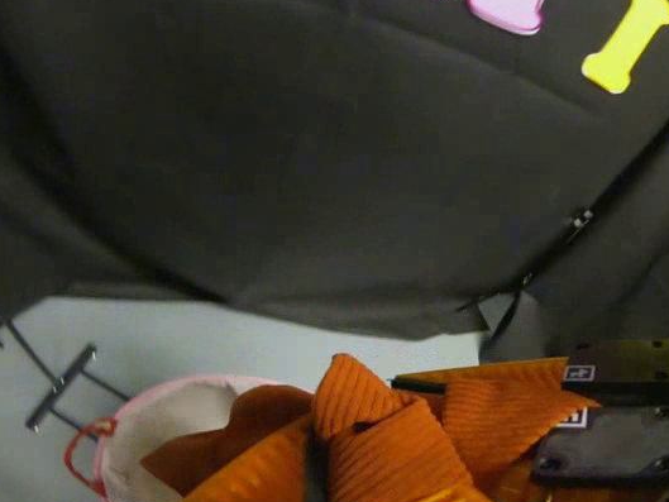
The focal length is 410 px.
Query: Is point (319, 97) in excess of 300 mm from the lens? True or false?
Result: true
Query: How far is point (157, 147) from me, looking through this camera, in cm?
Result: roughly 60 cm
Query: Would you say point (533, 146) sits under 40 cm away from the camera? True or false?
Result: false
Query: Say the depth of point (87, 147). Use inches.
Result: roughly 23 in
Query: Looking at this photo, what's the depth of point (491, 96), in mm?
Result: roughly 536 mm
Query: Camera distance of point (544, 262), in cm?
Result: roughly 82 cm
